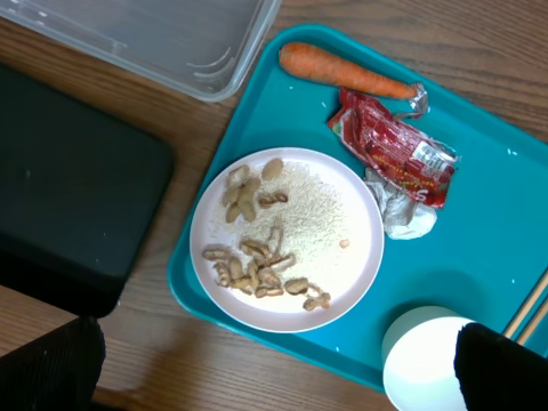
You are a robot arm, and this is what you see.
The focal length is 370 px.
The distance between the lens and the spot at (451, 148) is 36.1 cm.
The Euclidean distance from the spot at (256, 164) to the spot at (193, 273) measures 12.8 cm.
The spot at (235, 321) sits 38.6 cm from the camera.
